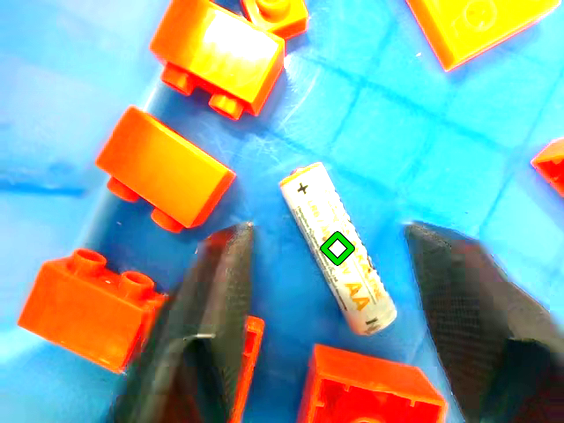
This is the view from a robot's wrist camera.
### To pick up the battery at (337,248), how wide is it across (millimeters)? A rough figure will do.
14mm

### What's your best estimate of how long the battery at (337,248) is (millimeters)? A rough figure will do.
53mm

